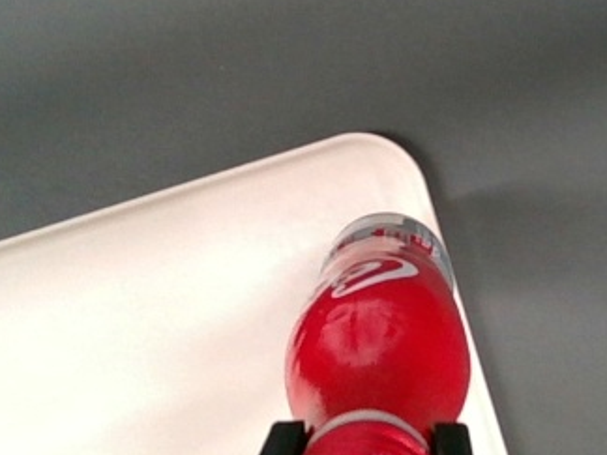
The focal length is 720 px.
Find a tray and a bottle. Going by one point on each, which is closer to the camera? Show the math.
Tray: at (79, 369), depth ≈ 38.3 cm
Bottle: at (379, 364), depth ≈ 16.2 cm
Comparison: 16.2 < 38.3
Closer: bottle
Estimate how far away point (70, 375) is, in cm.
38.3
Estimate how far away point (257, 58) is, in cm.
36.6
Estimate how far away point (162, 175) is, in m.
0.373
